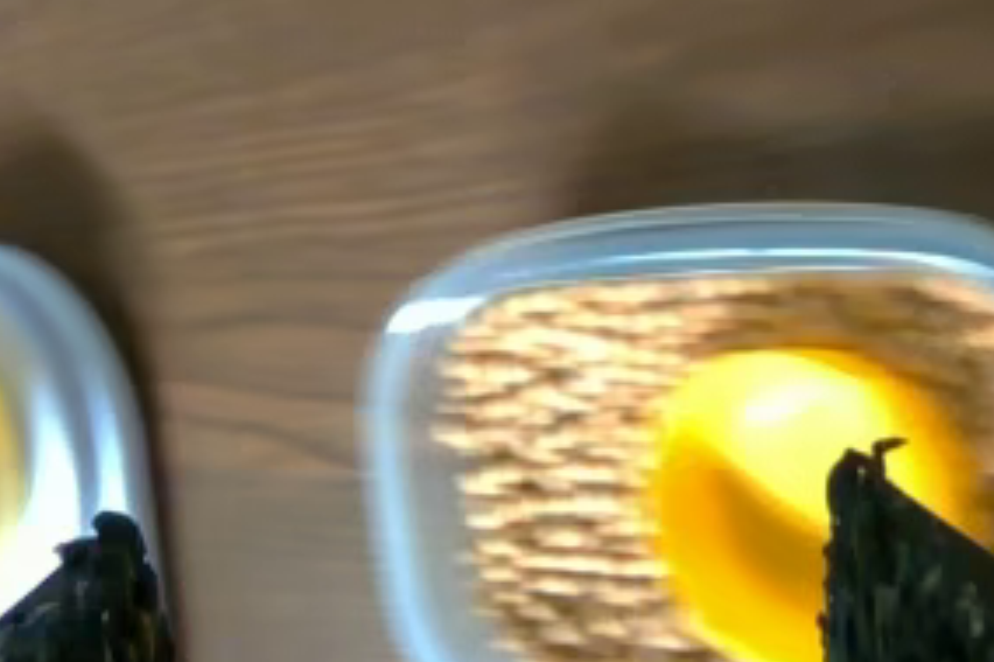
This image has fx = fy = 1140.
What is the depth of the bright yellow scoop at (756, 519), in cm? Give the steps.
Physical size ~ 6.6 cm
Edge pixels: (676, 592), (906, 387)
Size in pixels = sqrt((906 - 676)**2 + (592 - 387)**2) = 308 px
Distance from the camera = focal length * physical size / size in pixels = 1140 * 6.6 / 308 = 24.4 cm
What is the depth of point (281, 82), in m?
0.36
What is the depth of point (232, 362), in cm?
38.5
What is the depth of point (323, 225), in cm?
36.2
